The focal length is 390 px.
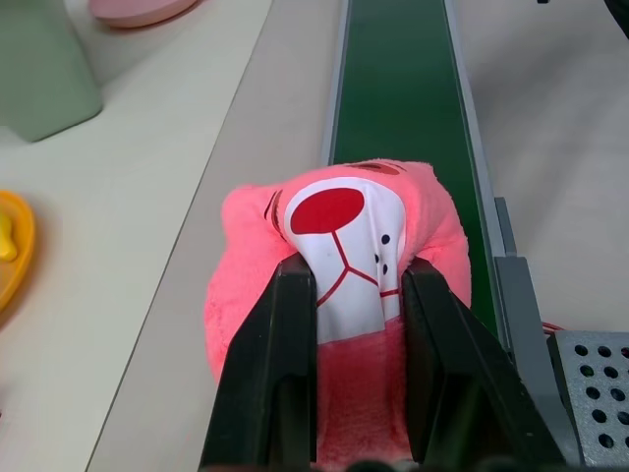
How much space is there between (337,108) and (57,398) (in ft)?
0.86

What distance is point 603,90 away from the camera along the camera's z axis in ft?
1.04

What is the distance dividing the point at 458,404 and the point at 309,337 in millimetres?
27

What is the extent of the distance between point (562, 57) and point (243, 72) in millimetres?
322

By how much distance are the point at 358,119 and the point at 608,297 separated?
183mm

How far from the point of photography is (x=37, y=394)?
0.25 meters

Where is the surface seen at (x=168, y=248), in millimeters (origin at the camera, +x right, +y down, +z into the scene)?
(-114, 8, 300)

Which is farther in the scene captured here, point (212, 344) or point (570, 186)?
point (570, 186)

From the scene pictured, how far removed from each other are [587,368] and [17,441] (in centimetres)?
31.6

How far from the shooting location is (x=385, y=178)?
9.0 centimetres

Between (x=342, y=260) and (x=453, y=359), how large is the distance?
2.9cm

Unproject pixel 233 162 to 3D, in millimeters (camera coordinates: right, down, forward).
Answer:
(-73, -68, 349)

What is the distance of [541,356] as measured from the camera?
0.15 m

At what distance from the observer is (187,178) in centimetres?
34.6

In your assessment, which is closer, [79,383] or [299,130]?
[79,383]

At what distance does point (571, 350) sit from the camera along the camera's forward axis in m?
0.18

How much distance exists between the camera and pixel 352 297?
0.261 ft

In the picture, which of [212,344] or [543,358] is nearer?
[212,344]

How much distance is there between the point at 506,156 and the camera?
0.29m

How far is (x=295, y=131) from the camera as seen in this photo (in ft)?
1.18

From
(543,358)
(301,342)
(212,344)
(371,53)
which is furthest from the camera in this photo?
(371,53)

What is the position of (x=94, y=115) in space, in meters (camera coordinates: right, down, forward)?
(-0.245, -0.136, 0.426)

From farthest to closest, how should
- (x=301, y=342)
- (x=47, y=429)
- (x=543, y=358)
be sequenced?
(x=47, y=429) > (x=543, y=358) > (x=301, y=342)
